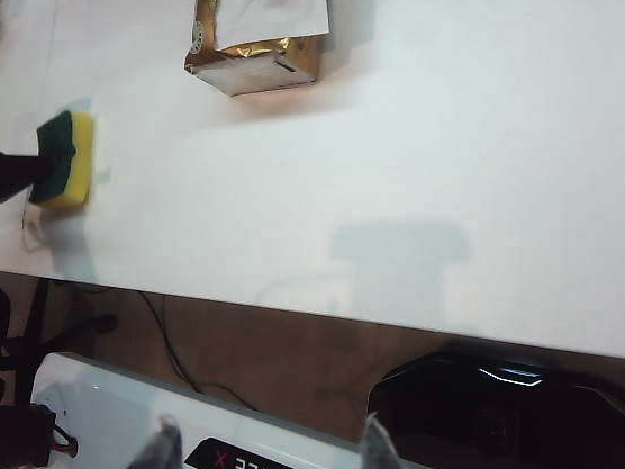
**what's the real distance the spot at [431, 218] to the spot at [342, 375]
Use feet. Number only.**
3.5

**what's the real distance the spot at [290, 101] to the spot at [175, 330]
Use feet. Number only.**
4.8

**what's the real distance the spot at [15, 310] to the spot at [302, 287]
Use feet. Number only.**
6.7

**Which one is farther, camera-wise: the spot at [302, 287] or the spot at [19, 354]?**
spot at [19, 354]

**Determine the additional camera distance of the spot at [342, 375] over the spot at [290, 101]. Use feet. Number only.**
3.0

